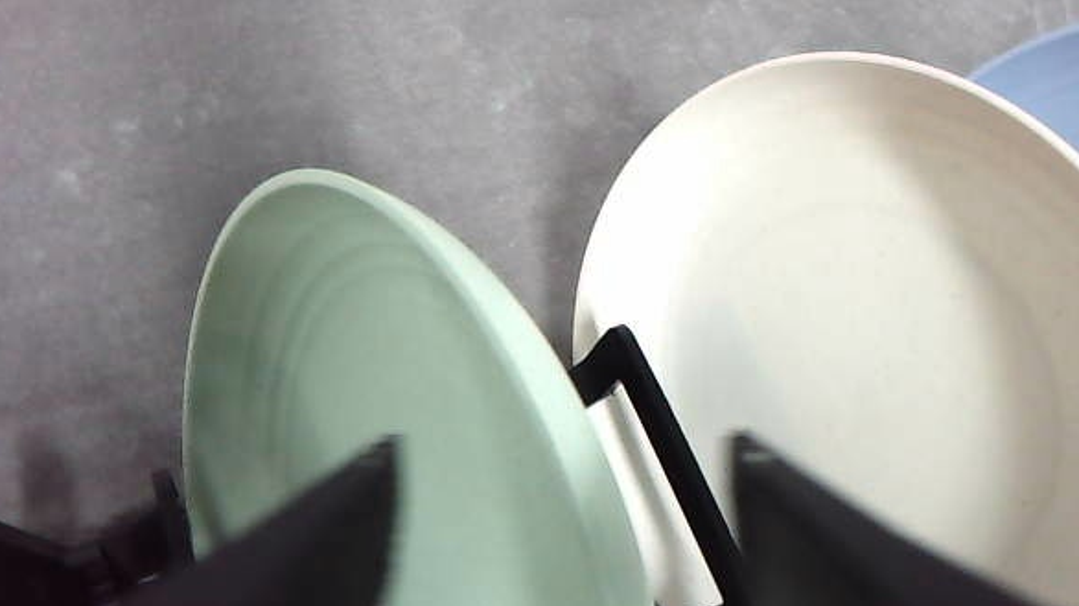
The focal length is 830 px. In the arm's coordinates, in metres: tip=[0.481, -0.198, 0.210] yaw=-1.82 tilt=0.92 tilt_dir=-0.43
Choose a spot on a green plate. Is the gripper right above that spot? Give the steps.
Green plate: at (424, 477)
Spot straight below the gripper: (546, 488)
Offset right in the image ≈ -0.018 m
Offset up in the image ≈ 0.018 m
Image right, in the arm's axes = (cos(yaw), sin(yaw)) = (cos(-1.82), sin(-1.82)) = (-0.247, -0.969)
Image up, in the arm's axes = (-sin(yaw), cos(yaw)) = (0.969, -0.247)
Move = offset right × image right + offset up × image up = -0.018 × (-0.247, -0.969) + 0.018 × (0.969, -0.247) = (0.022, 0.013) m
New position = tip + move = (0.481, -0.198) + (0.022, 0.013) = (0.503, -0.185) m
Length of the move = √(0.022² + 0.013²) = 0.026 m
Lined up (within 0.02 m)? 0.026 ≥ 0.02, so no
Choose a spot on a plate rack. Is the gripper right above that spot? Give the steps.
Plate rack: at (685, 472)
Spot straight below the gripper: (546, 488)
Offset right in the image ≈ 0.067 m
Offset up in the image ≈ 0.044 m
Image right, in the arm's axes = (cos(yaw), sin(yaw)) = (cos(-1.82), sin(-1.82)) = (-0.247, -0.969)
Image up, in the arm's axes = (-sin(yaw), cos(yaw)) = (0.969, -0.247)
Move = offset right × image right + offset up × image up = 0.067 × (-0.247, -0.969) + 0.044 × (0.969, -0.247) = (0.026, -0.076) m
New position = tip + move = (0.481, -0.198) + (0.026, -0.076) = (0.507, -0.274) m
Length of the move = √(0.026² + (-0.076)²) = 0.080 m
Lined up (within 0.02 m)? 0.080 ≥ 0.02, so no
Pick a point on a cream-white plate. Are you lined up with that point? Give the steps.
Cream-white plate: at (864, 384)
Spot straight below the gripper: (546, 488)
Offset right in the image ≈ 0.110 m
Offset up in the image ≈ 0.060 m
Image right, in the arm's axes = (cos(yaw), sin(yaw)) = (cos(-1.82), sin(-1.82)) = (-0.247, -0.969)
Image up, in the arm's axes = (-sin(yaw), cos(yaw)) = (0.969, -0.247)
Move = offset right × image right + offset up × image up = 0.110 × (-0.247, -0.969) + 0.060 × (0.969, -0.247) = (0.031, -0.121) m
New position = tip + move = (0.481, -0.198) + (0.031, -0.121) = (0.512, -0.319) m
Length of the move = √(0.031² + (-0.121)²) = 0.125 m
Lined up (within 0.02 m)? 0.125 ≥ 0.02, so no
